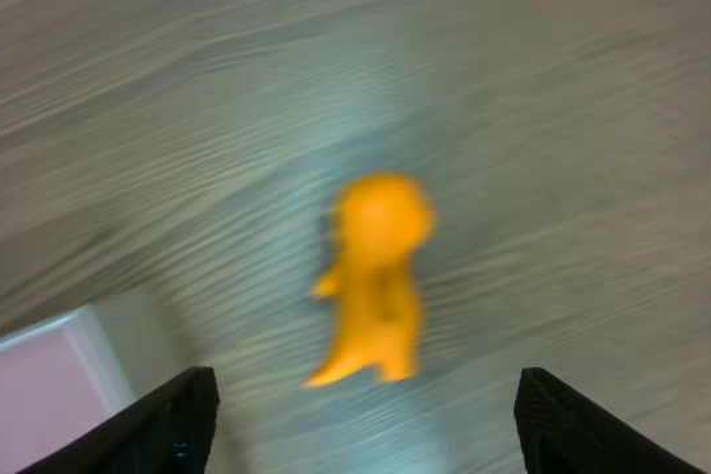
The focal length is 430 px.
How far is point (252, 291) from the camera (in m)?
0.33
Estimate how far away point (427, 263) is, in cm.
33.3
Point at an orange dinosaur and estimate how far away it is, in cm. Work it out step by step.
Location: (383, 216)
Edge pixels: (360, 368), (383, 173)
Size in the image = √((383 − 360)² + (368 − 173)²) = 196 px
Physical size ≈ 13.1 cm
Depth = focal length × physical size ÷ size in the image = 430 × 13.1 ÷ 196 = 28.7 cm
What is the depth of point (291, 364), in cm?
33.9
